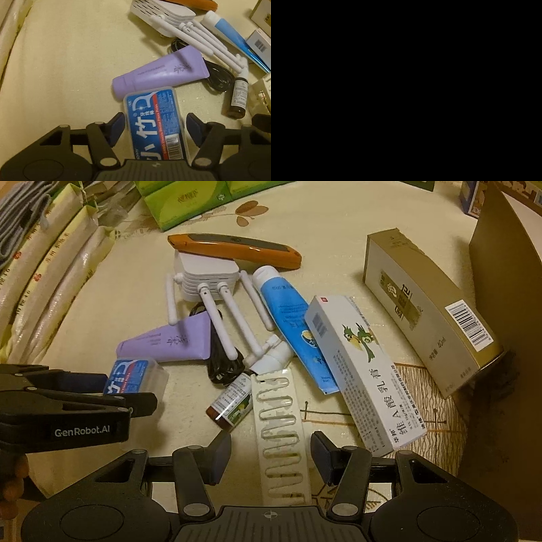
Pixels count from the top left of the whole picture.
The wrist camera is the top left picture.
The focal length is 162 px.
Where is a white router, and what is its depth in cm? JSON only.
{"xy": [160, 7], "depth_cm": 18.9}
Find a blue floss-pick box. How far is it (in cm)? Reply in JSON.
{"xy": [154, 116], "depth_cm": 14.6}
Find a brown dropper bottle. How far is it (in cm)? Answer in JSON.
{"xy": [238, 98], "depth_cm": 16.9}
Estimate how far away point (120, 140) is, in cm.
17.3
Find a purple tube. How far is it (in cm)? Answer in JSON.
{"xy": [160, 70], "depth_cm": 18.0}
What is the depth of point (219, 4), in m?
0.265
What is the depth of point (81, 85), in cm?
20.0
